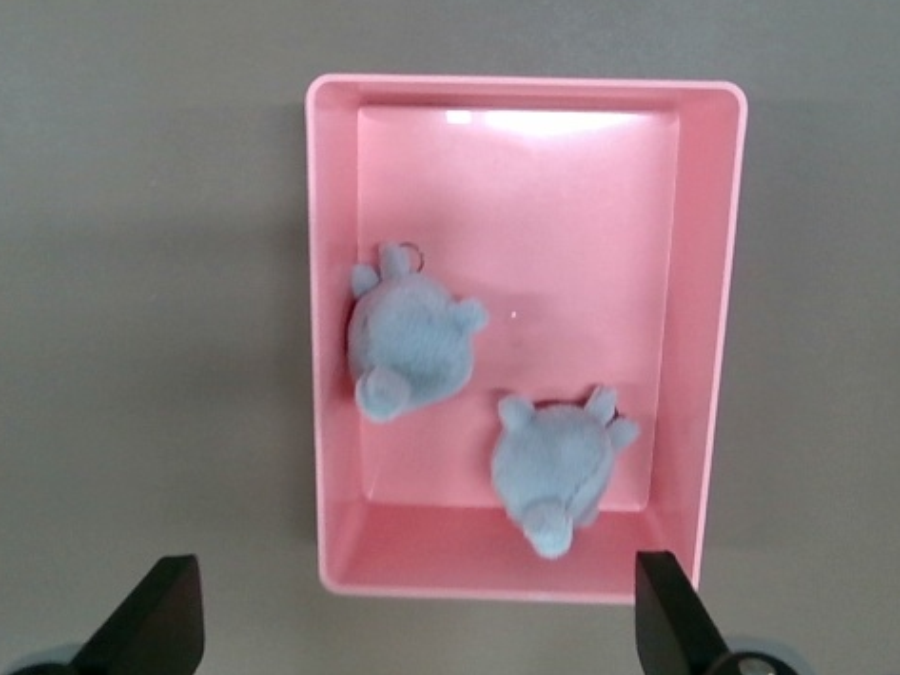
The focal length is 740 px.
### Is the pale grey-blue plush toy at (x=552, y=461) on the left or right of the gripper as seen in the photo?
right

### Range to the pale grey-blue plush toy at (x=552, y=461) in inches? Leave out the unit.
19.0

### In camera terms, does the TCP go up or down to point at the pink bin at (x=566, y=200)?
up

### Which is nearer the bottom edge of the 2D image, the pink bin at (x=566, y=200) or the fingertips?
the fingertips

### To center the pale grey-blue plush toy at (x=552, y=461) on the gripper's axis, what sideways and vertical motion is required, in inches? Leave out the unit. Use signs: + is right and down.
2.8, 3.3

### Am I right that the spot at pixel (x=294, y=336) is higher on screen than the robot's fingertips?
yes

